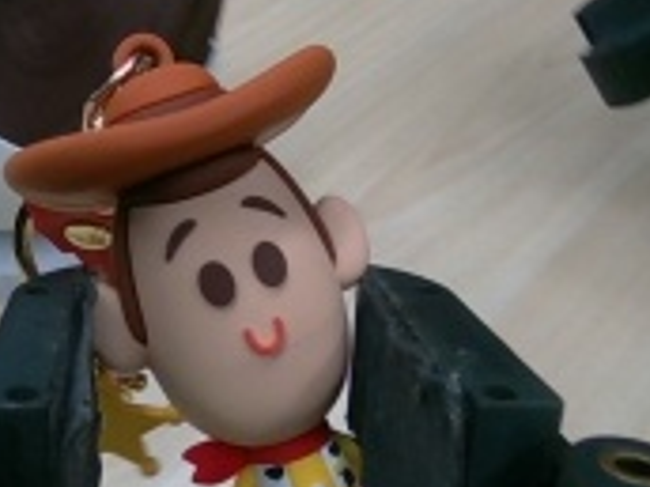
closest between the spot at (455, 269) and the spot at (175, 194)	The spot at (175, 194).
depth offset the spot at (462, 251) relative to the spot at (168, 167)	23.2 cm.
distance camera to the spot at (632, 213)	35.1 cm.
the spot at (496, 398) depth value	7.9 cm.
